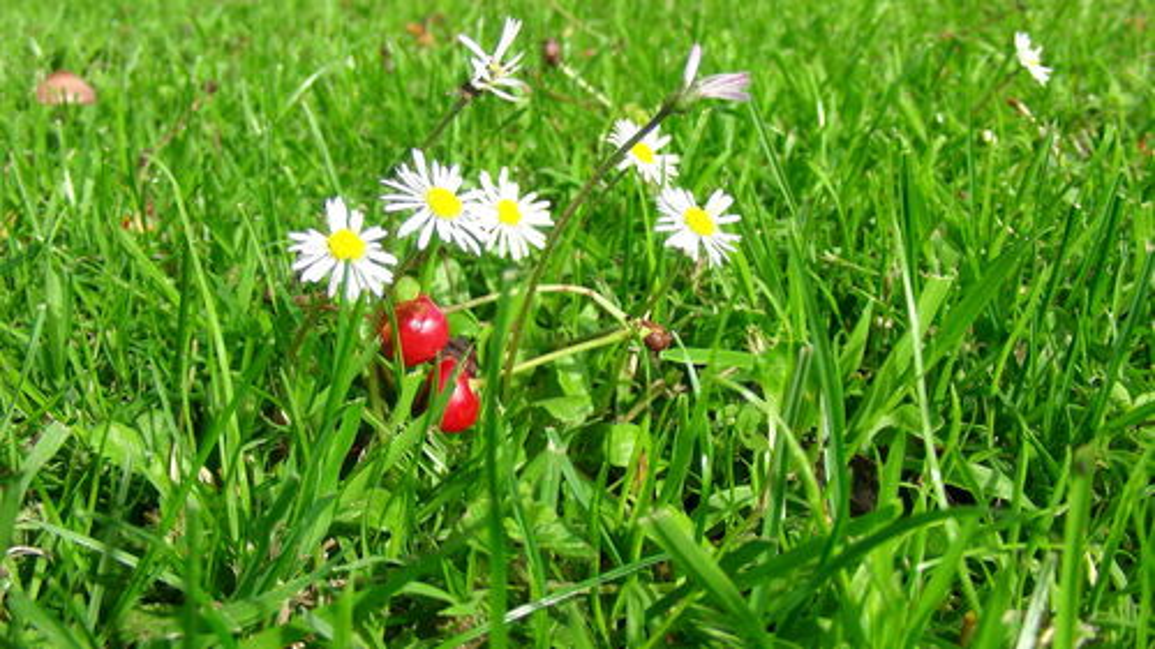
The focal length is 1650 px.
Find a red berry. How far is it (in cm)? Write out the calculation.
Location: (460, 396)
Edges: (446, 356), (465, 428)
Apparent size = sqrt((465 - 446)^2 + (428 - 356)^2) = 74 px
Real size ≈ 1.5 cm
Depth = focal length * real size / apparent size = 1650 * 1.5 / 74 = 33.4 cm
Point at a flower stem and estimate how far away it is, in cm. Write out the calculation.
Location: (562, 227)
Edges: (502, 382), (664, 102)
Apparent size = sqrt((664 - 502)^2 + (382 - 102)^2) = 323 px
Real size ≈ 6.4 cm
Depth = focal length * real size / apparent size = 1650 * 6.4 / 323 = 32.7 cm
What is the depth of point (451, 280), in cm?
41.2
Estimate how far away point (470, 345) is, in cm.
36.7
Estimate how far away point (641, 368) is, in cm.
37.3
